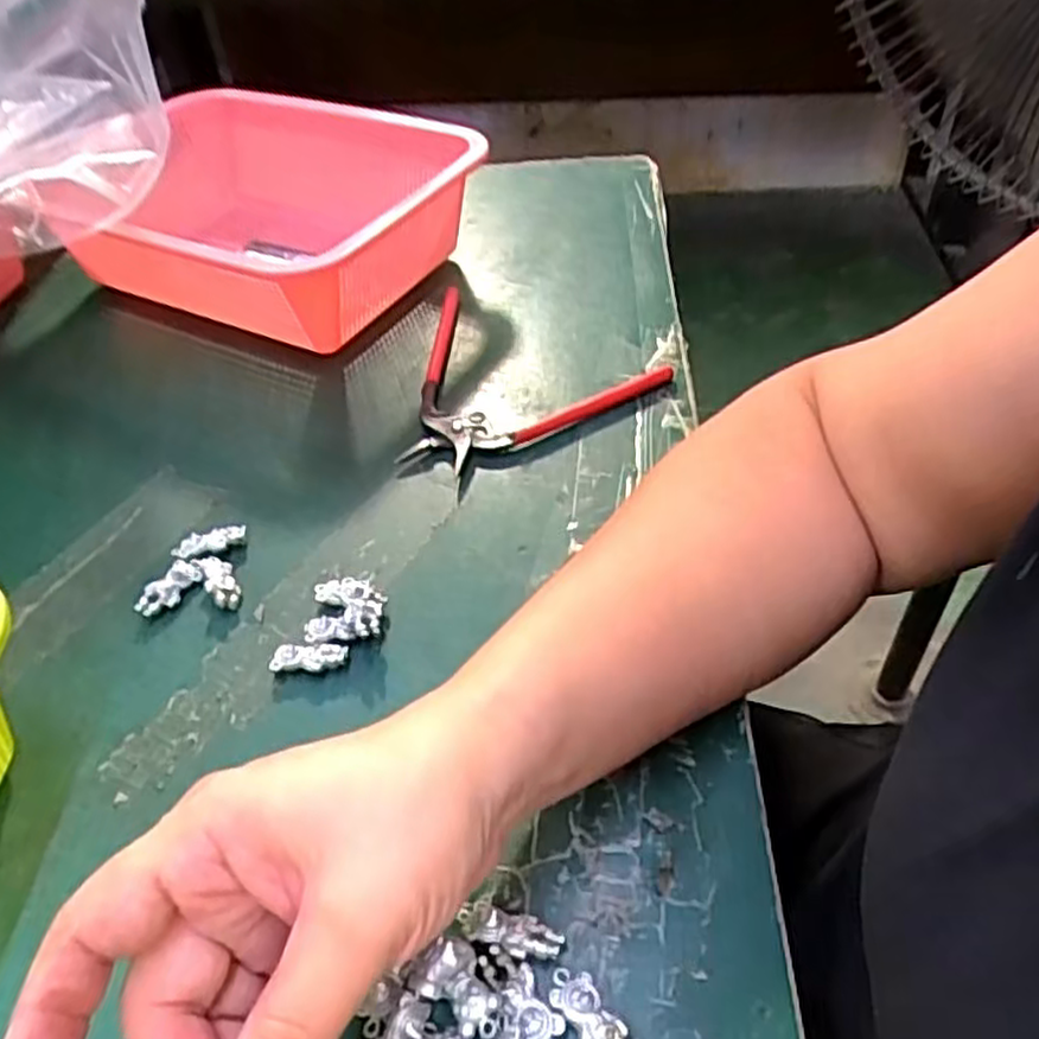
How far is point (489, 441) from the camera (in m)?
0.475
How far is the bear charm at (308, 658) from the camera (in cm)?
34.1
